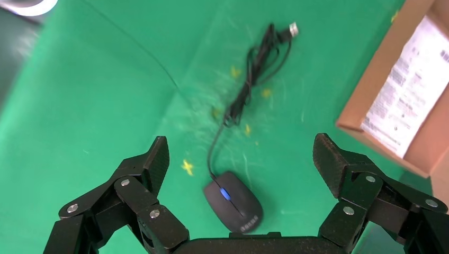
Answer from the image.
Prompt: How wide is the black mouse, for grasping purposes in mm?
Response: Approx. 56 millimeters

Prompt: What depth does the camera see the black mouse at in mm?
Response: Approx. 315 millimeters

